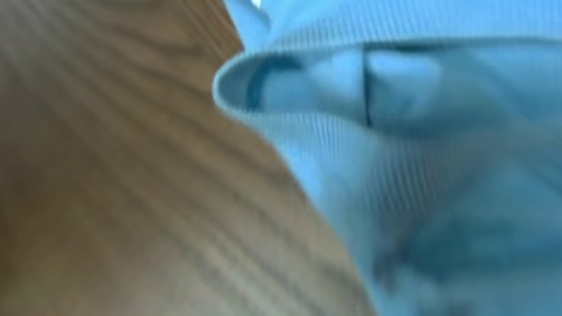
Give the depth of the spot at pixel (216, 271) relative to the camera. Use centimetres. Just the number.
20.5
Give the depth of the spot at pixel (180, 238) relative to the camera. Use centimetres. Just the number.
21.3
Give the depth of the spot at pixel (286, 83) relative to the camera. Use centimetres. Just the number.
14.8
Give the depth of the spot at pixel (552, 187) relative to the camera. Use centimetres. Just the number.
12.3
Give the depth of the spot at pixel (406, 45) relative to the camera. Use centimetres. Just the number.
12.7
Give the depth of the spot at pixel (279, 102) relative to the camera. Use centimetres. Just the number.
14.8
